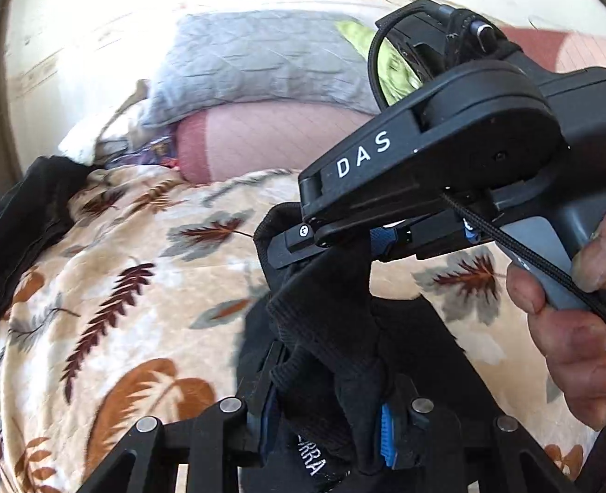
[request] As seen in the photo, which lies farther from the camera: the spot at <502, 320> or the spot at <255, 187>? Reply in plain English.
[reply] The more distant is the spot at <255, 187>.
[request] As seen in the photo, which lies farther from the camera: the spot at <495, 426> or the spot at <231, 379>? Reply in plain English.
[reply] The more distant is the spot at <231, 379>.
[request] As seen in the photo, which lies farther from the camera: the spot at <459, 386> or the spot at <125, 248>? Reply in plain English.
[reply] The more distant is the spot at <125, 248>.
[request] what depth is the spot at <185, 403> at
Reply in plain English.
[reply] Approximately 8.2 inches.
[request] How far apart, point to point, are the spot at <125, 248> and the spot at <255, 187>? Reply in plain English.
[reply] My estimate is 11.2 inches.
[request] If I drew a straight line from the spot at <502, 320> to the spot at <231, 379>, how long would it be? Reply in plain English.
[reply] Around 12.0 inches, point to point.
